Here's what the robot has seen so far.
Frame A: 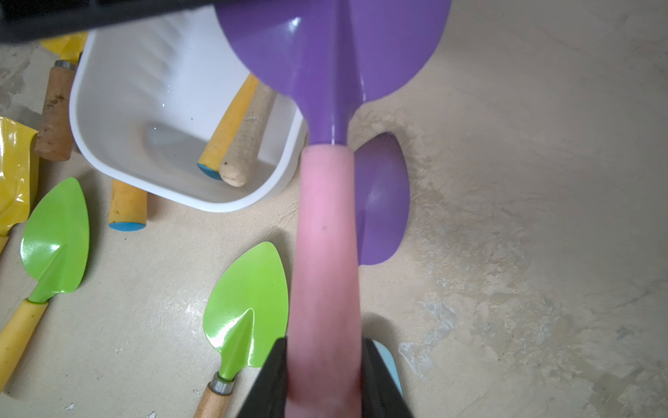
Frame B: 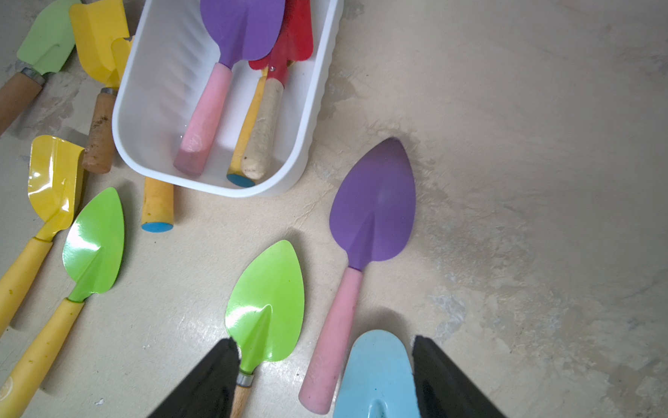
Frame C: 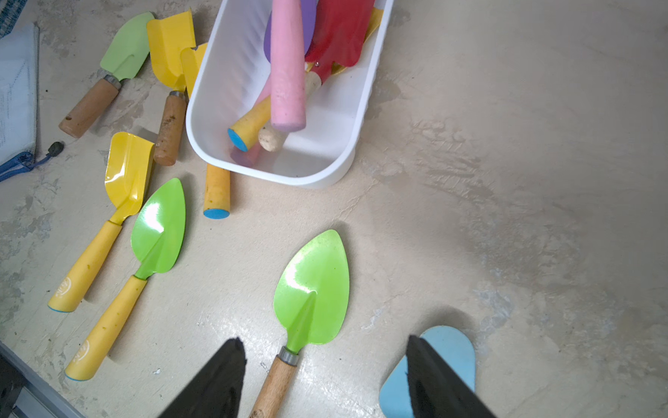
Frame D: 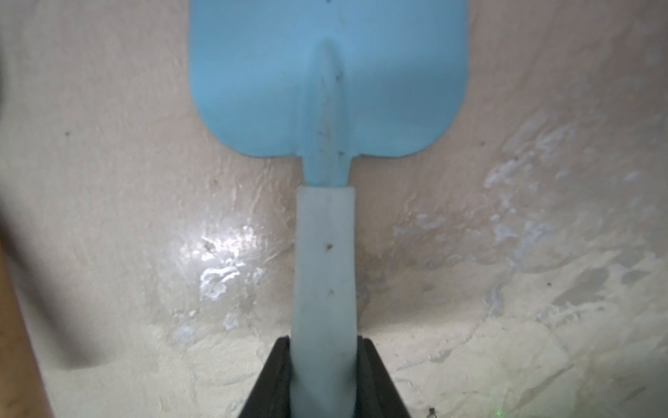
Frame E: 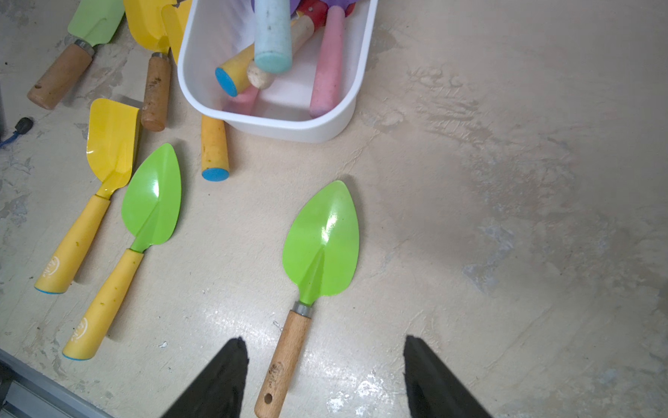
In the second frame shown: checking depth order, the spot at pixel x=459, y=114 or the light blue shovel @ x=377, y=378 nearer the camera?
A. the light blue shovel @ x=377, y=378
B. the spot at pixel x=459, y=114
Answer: A. the light blue shovel @ x=377, y=378
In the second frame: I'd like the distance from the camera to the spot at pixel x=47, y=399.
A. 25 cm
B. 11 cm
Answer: A. 25 cm
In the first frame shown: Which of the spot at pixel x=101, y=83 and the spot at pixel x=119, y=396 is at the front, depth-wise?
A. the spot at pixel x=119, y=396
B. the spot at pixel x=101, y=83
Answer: B. the spot at pixel x=101, y=83
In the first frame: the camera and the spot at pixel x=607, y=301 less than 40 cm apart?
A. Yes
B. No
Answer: A. Yes
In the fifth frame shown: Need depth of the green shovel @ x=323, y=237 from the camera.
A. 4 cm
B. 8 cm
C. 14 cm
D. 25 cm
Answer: D. 25 cm
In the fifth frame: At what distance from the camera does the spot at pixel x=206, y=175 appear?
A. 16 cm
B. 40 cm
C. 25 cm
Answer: C. 25 cm
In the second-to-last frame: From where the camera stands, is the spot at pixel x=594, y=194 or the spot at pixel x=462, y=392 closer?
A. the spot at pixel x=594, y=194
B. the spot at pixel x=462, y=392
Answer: A. the spot at pixel x=594, y=194
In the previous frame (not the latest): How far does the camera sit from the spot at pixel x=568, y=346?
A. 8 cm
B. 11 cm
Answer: B. 11 cm
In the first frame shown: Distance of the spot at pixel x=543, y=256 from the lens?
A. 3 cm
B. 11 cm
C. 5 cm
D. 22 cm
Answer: D. 22 cm
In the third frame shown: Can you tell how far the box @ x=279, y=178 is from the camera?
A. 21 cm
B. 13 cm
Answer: A. 21 cm
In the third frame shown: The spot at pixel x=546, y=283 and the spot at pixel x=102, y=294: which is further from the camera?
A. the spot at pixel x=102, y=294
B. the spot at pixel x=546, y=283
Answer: A. the spot at pixel x=102, y=294
